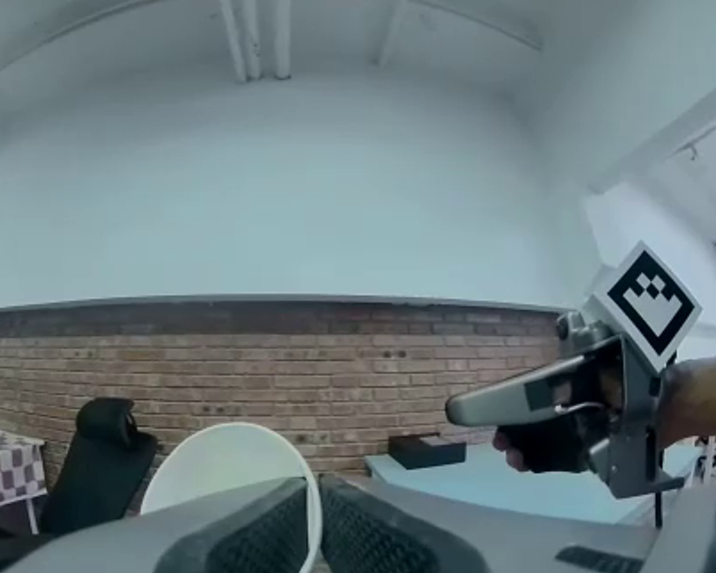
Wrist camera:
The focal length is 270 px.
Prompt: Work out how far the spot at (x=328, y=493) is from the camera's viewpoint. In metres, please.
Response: 0.085

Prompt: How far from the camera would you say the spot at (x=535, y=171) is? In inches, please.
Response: 65.1

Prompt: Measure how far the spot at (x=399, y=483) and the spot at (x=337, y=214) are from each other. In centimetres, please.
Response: 107.0

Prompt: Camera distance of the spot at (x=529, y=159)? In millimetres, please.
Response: 1685

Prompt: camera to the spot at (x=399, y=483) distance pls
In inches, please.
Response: 28.7

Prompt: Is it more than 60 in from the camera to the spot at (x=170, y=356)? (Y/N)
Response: N

